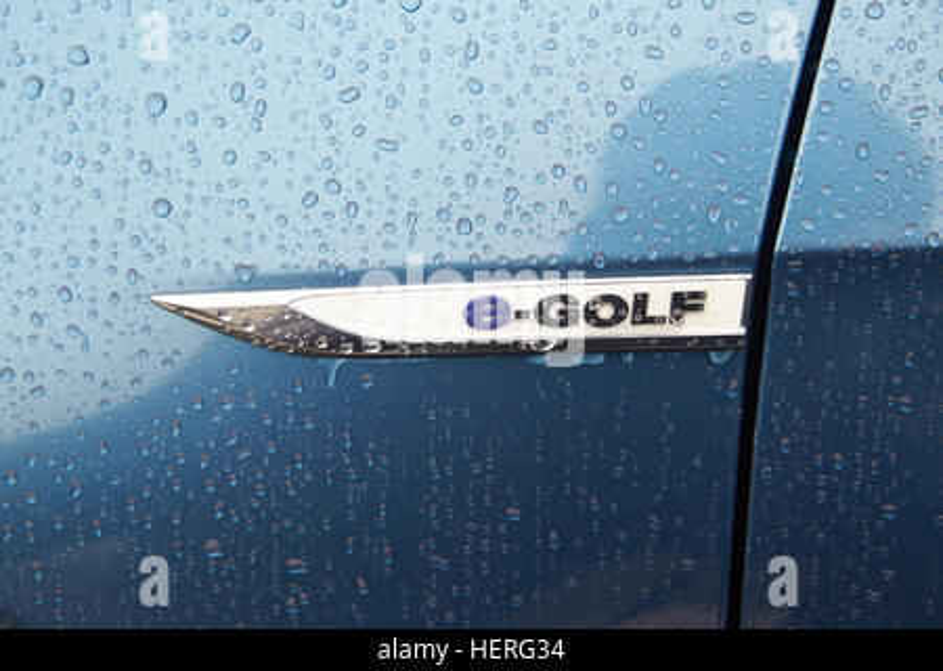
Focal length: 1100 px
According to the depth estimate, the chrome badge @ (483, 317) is 38.6 cm from the camera.
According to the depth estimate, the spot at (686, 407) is 39.9 cm from the camera.
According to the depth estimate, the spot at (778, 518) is 40.8 cm from the camera.
